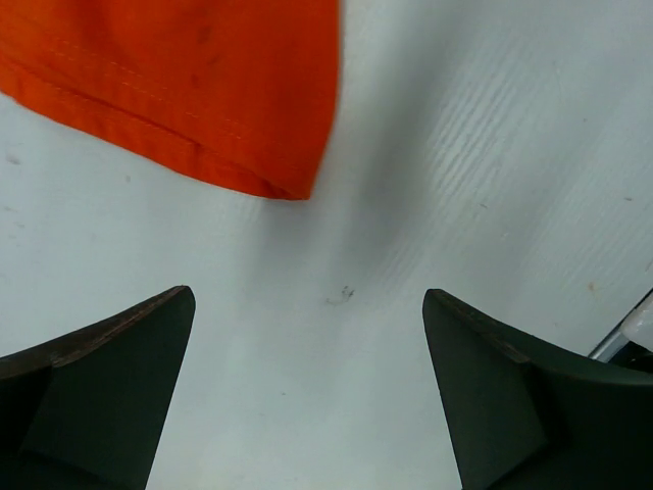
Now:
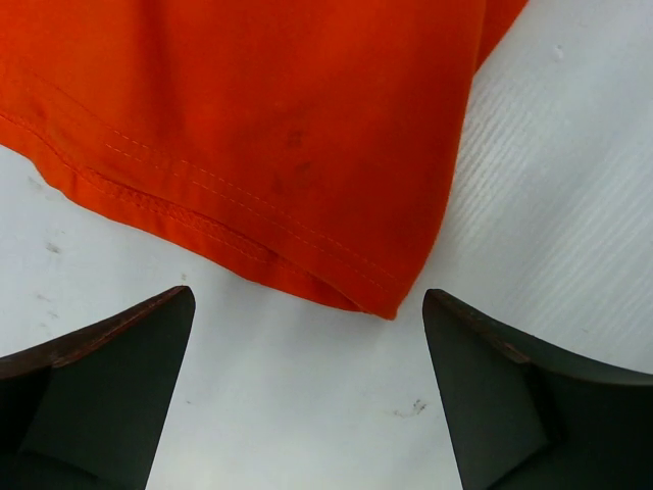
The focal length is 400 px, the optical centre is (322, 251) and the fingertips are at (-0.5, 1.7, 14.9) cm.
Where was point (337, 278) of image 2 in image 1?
[255, 162]
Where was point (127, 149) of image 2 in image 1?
[60, 51]
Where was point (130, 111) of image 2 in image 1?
[59, 14]
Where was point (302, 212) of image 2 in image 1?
[218, 104]
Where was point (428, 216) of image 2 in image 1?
[322, 94]
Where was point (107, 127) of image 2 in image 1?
[40, 28]
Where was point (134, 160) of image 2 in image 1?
[68, 62]
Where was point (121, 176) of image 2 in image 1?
[58, 76]
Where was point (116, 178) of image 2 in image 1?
[55, 80]
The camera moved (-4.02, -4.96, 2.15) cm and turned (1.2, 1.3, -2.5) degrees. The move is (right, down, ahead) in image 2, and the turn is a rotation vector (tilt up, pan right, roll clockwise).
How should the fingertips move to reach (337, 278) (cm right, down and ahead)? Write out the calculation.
Same point in image 1: (255, 162)
Lens distortion: small
With the camera's turn undone = (255, 162) rotated by (-1.2, -1.3, 2.5) degrees = (250, 167)
Parallax in y = 167 - 278 = -111 px
Pixels from centre = 167 - 251 = -84 px
Depth = (focal length × move down - pixels from centre × move ahead) / parallax = (400 × (-4.96) - (-84) × 2.15) / (-111) = (-1984 - (-180.6)) / (-111) = -1803.4 / (-111) = 16.2 cm
Right of the camera = (x - centre x) × depth / focal length = (337 - 322) × 16.2 / 400 = 0.6 cm
Down from the camera = (y - centre y) × depth / focal length = (278 - 251) × 16.2 / 400 = 1.1 cm
Offset = (right, down, depth) - fingertips = (0.6, 1.1, 16.2) - (-0.5, 1.7, 14.9) = (1.1, -0.6, 1.3) cm
Between the fingers? maybe
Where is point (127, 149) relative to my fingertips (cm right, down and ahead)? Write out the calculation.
Same point in image 1: (60, 51)
Lens distortion: small
With the camera's turn undone = (60, 51) rotated by (-1.2, -1.3, 2.5) degrees = (59, 47)
Parallax in y = 47 - 149 = -102 px
Pixels from centre = 47 - 251 = -204 px
Depth = (focal length × move down - pixels from centre × move ahead) / parallax = (400 × (-4.96) - (-204) × 2.15) / (-102) = (-1984 - (-438.6)) / (-102) = -1545.4 / (-102) = 15.2 cm
Right of the camera = (x - centre x) × depth / focal length = (127 - 322) × 15.2 / 400 = -7.4 cm
Down from the camera = (y - centre y) × depth / focal length = (149 - 251) × 15.2 / 400 = -3.9 cm
Offset = (right, down, depth) - fingertips = (-7.4, -3.9, 15.2) - (-0.5, 1.7, 14.9) = (-6.9, -5.6, 0.3) cm
Between the fingers? no
